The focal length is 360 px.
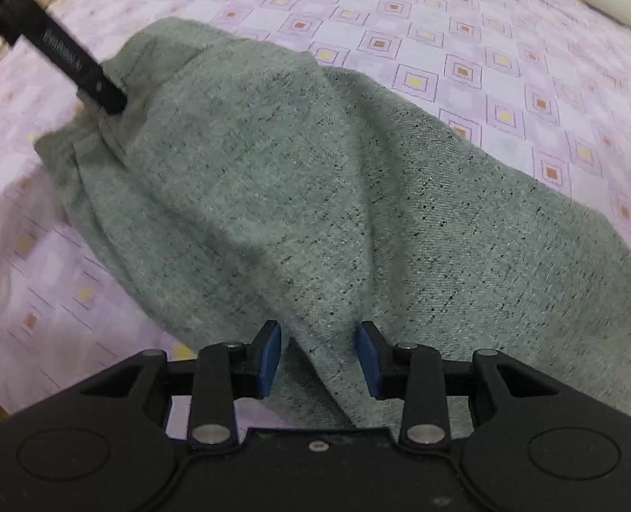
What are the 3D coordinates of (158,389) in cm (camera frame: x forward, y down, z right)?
(7.3, 3.0, -3.5)

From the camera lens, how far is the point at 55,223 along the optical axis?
0.21 meters

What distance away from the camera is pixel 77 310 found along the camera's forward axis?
0.618 feet

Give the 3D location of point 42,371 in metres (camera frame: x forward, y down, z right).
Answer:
(0.172, 0.074, -0.168)

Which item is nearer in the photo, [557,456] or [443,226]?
[557,456]

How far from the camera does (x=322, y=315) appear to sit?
5.04 inches

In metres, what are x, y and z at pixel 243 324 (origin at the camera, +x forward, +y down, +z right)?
(0.145, 0.028, -0.029)

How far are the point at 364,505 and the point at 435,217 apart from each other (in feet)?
0.40

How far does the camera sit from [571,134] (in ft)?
0.85

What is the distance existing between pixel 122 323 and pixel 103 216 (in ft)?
0.20

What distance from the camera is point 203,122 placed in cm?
17.1

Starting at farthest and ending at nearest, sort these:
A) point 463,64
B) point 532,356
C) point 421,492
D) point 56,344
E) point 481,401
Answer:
point 463,64 > point 56,344 > point 532,356 > point 481,401 > point 421,492

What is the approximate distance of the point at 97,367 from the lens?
175 mm

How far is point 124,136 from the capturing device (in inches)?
7.68

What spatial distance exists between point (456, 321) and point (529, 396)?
0.226ft

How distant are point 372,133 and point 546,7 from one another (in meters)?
0.52

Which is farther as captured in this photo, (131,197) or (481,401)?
(131,197)

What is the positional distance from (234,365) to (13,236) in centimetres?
24.2

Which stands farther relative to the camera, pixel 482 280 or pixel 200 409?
pixel 482 280

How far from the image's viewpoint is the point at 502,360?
8.0cm

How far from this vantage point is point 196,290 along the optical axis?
0.15 m

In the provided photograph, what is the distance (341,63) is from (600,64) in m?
0.39

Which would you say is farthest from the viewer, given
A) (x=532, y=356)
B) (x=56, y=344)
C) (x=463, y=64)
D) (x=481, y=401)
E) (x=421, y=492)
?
(x=463, y=64)
